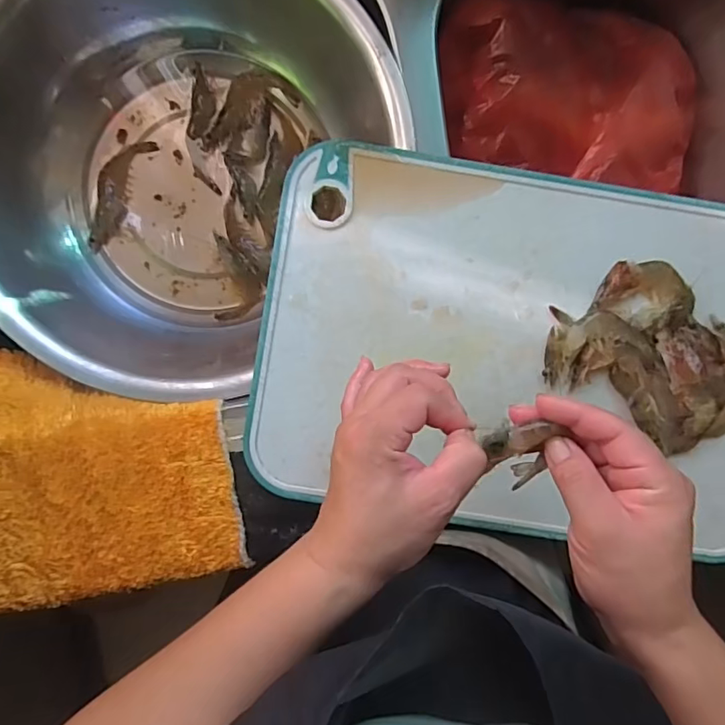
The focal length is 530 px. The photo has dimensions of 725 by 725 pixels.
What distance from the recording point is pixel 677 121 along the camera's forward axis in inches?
19.85

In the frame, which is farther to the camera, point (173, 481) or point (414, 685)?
point (173, 481)

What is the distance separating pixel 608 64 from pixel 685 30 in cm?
6.9

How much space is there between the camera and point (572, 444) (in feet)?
0.961

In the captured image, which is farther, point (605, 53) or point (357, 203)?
point (605, 53)

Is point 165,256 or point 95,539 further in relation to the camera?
point 165,256

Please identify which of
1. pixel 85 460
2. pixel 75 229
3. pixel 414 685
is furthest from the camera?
pixel 75 229

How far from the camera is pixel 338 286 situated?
16.18 inches

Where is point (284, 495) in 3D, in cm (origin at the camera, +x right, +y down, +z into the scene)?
(-5.9, 10.2, 40.8)

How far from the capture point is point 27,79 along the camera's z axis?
1.444ft

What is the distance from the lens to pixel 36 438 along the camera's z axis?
40.3cm

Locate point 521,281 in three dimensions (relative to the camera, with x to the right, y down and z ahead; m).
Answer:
(0.124, -0.062, 0.415)

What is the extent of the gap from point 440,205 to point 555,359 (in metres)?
0.147

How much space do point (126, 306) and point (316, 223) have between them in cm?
20.6

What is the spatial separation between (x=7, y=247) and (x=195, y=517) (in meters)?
0.270

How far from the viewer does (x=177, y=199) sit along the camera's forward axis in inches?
19.81

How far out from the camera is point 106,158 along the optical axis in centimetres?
49.8

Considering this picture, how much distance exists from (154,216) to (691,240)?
45.7 centimetres

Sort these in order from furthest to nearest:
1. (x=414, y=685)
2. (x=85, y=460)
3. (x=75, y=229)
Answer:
(x=75, y=229) → (x=85, y=460) → (x=414, y=685)

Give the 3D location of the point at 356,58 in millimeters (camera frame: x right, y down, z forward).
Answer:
(-4, -236, 423)

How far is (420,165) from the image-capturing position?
0.411 meters

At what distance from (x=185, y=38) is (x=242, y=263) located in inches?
7.82

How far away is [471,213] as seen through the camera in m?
0.415
